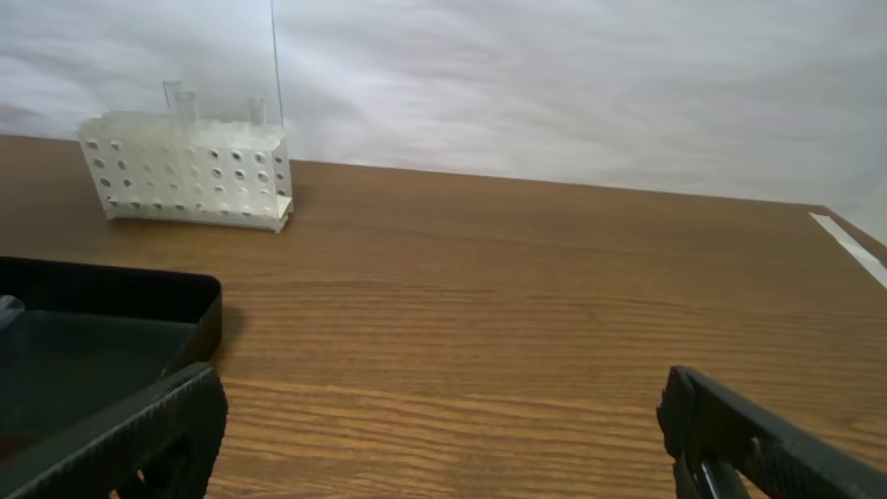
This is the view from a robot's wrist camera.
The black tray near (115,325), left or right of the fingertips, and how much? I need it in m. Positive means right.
-0.252
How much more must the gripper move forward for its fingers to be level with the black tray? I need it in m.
0.162
